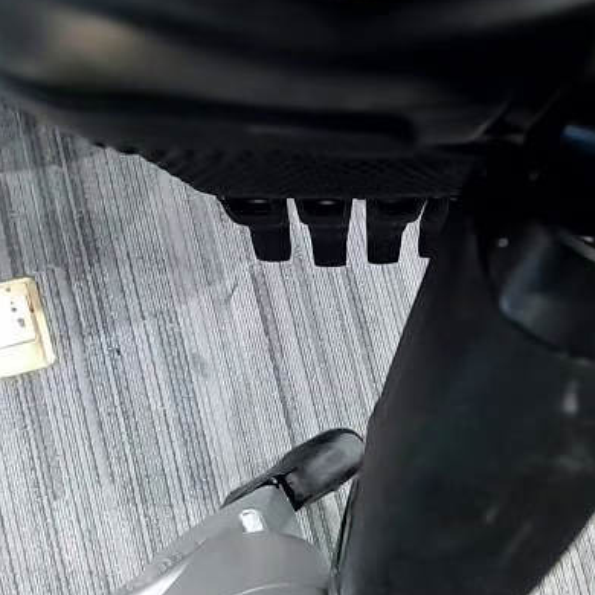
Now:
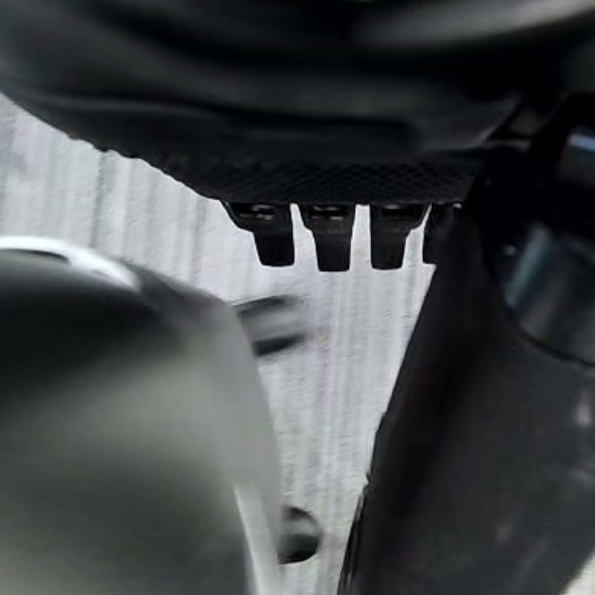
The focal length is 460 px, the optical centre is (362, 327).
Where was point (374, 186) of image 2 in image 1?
on the gripper
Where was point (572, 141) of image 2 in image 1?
on the gripper
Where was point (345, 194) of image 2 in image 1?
on the gripper
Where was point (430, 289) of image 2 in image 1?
on the gripper
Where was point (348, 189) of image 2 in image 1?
on the gripper
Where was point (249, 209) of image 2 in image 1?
on the gripper
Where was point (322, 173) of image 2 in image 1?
on the gripper
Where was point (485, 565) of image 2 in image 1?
on the gripper
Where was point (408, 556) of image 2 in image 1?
on the gripper
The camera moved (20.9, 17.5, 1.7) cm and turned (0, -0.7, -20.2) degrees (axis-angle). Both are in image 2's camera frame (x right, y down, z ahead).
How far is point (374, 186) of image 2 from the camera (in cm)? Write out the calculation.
Match in image 1: it moves with the camera, so can't triangulate
Estimated depth ≈ 7.8 cm
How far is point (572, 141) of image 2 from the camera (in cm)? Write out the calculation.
Match in image 1: it moves with the camera, so can't triangulate
Estimated depth ≈ 4.8 cm
